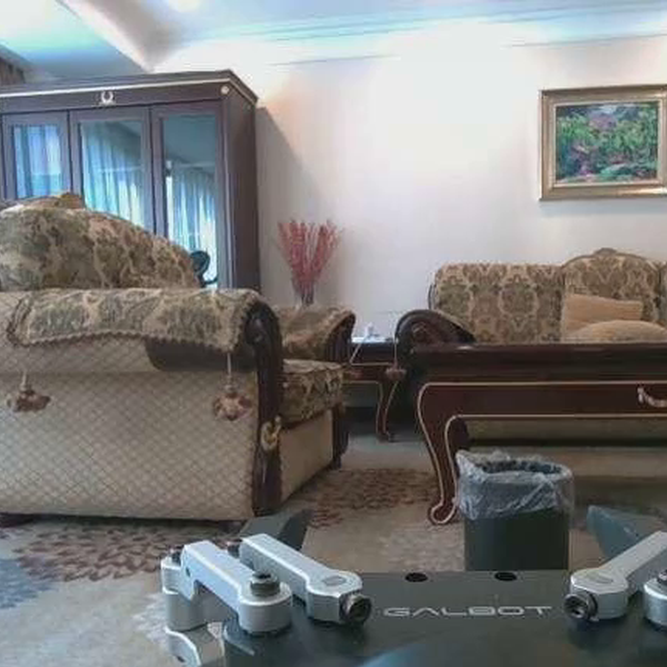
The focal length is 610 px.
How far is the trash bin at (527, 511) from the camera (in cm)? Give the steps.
True size ≈ 21.9 cm
Endpoints: (460, 511), (571, 511)
Size in pixels = 571 - 460 = 111 px
Depth = focal length · true size / size in pixels = 610 · 21.9 / 111 = 120.4 cm
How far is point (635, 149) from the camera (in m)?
3.684
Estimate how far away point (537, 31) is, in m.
3.714
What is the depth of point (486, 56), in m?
3.761
